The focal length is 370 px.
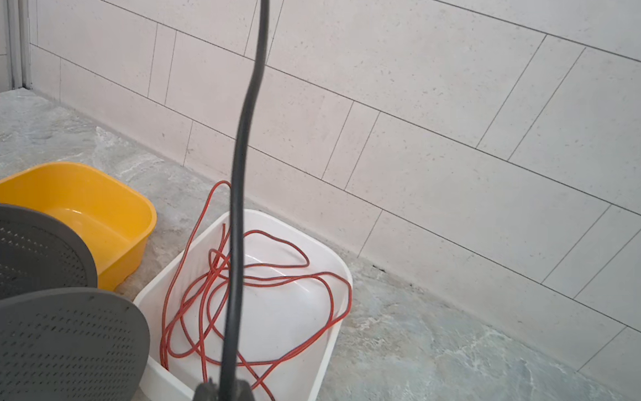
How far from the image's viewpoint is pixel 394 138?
550 millimetres

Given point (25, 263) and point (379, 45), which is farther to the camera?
point (379, 45)

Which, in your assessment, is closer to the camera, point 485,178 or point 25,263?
point 25,263

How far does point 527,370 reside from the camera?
1.784 ft

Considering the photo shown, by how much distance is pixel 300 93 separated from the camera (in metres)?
0.55

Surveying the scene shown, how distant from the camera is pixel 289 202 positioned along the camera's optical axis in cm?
62.3

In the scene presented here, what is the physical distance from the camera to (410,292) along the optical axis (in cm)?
57.6

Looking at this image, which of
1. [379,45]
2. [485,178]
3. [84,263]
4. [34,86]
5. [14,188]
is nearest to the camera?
[84,263]

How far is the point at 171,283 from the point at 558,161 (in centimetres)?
46.3

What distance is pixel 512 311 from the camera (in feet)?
1.98

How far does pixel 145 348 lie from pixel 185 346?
14.2cm

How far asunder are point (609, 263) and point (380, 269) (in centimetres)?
25.7

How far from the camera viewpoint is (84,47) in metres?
0.59

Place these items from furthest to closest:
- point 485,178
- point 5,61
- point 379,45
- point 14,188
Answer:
1. point 5,61
2. point 485,178
3. point 379,45
4. point 14,188

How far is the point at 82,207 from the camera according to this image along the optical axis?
0.41 meters

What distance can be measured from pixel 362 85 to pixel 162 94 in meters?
0.33

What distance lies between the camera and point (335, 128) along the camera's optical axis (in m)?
0.56

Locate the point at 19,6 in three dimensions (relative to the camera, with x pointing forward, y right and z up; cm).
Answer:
(57.3, -55.6, 34.1)

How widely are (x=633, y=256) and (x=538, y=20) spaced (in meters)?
0.28

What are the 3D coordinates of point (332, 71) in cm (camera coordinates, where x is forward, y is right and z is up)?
(53.1, 1.2, 16.5)

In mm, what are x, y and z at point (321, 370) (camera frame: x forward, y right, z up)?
(318, -2, -131)

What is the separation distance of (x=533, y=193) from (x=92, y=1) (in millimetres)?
713
